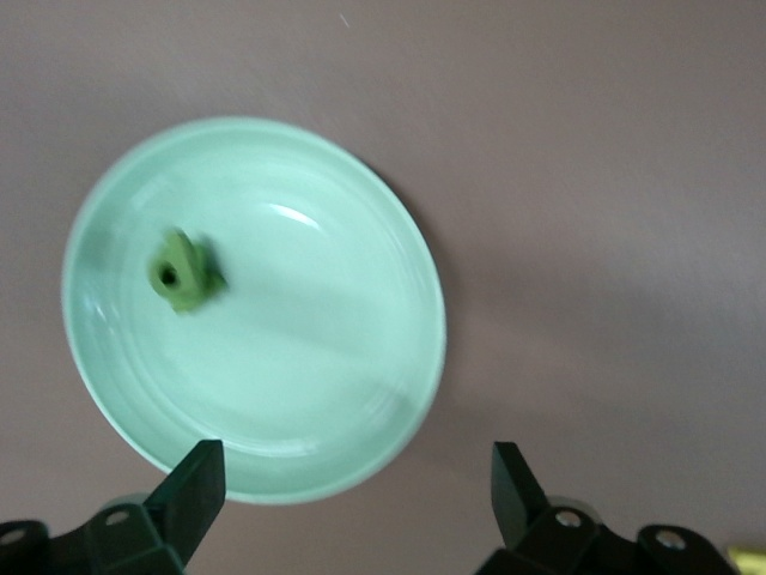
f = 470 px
| breadth of the green letter seen at <180, 271> (mm) | 36 |
| the green plate seen at <396, 383> depth estimate (mm) | 249 |
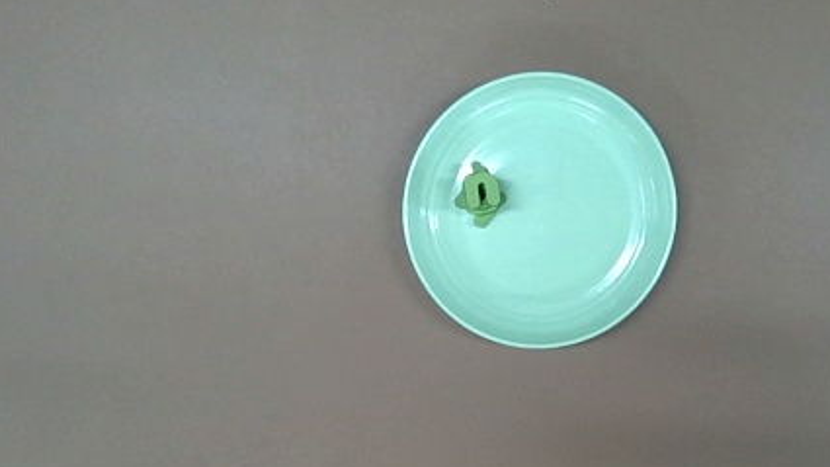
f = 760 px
| breadth of the plate seen at <577, 251> (mm) | 201 |
| the plate seen at <577, 251> depth estimate (mm) | 578 |
